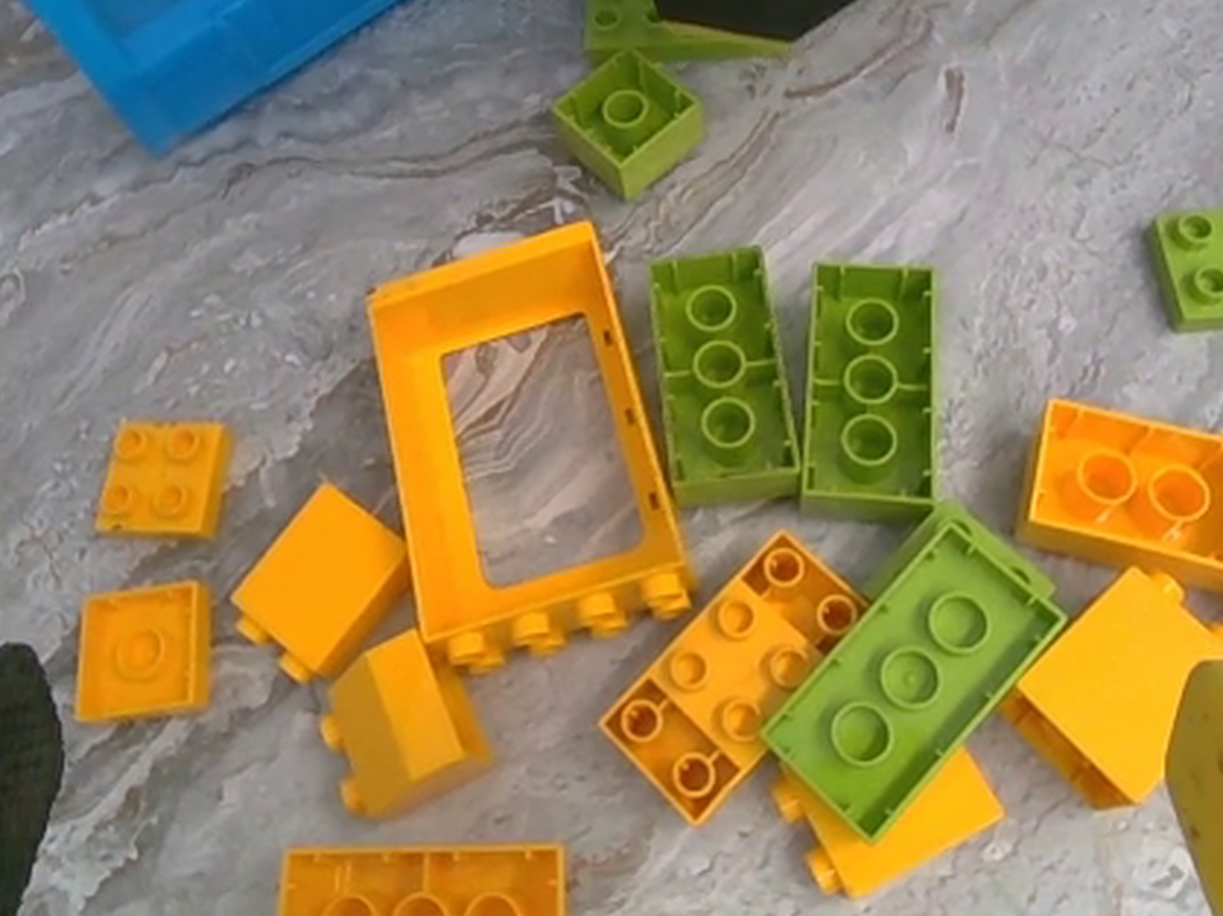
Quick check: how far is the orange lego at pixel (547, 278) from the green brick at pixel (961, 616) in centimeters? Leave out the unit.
13.5
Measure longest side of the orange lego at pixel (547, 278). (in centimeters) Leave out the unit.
10.0
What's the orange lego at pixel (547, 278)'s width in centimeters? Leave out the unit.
6.7
